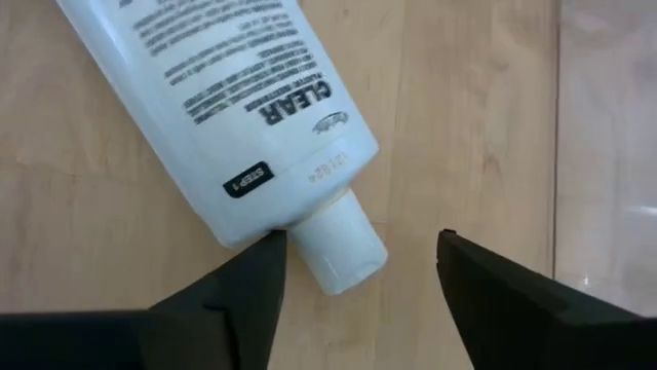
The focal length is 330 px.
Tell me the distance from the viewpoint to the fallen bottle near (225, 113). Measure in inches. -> 3.4 in
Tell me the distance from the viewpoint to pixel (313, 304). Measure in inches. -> 5.0 in
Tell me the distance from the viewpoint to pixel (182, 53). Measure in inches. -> 3.4 in
